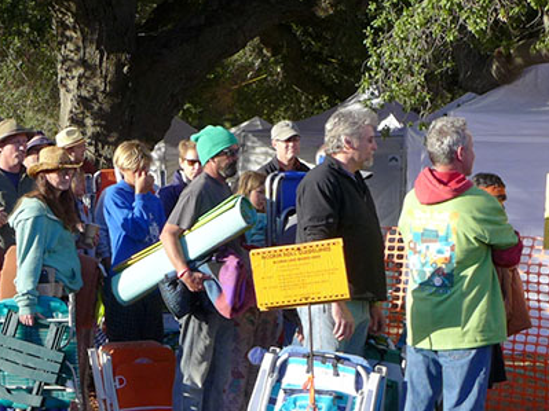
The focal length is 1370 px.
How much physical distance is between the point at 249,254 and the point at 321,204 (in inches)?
25.5

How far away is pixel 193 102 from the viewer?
27.8m

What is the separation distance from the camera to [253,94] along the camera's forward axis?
2820cm

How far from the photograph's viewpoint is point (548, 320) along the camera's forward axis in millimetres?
9295

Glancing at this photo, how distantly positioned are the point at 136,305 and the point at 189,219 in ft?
4.84

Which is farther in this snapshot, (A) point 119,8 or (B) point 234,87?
(B) point 234,87

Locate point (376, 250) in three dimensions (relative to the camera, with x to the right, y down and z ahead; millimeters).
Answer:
(462, 210, 6375)

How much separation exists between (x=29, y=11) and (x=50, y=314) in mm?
12129

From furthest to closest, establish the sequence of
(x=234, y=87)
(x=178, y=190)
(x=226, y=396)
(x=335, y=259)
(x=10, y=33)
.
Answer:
(x=234, y=87) → (x=10, y=33) → (x=178, y=190) → (x=226, y=396) → (x=335, y=259)

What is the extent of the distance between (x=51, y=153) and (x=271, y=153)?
501 inches

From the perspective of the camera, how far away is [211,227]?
6.61 m

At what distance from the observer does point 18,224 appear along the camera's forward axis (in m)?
7.05

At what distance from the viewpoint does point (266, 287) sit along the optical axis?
603 centimetres

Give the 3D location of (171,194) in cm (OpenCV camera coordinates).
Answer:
(-68, -7, 903)

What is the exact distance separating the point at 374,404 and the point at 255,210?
3.66ft

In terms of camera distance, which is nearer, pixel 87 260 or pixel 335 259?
pixel 335 259

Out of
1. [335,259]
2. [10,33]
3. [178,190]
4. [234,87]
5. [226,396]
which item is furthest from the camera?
[234,87]

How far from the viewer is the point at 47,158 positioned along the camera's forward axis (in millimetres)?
7058

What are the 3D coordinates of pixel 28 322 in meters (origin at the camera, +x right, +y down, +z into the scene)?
(-1.28, 0.61, 7.04)

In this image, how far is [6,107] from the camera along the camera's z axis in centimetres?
2905

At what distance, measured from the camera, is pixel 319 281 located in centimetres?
593

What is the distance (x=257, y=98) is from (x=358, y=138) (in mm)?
21748

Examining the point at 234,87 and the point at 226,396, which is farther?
the point at 234,87
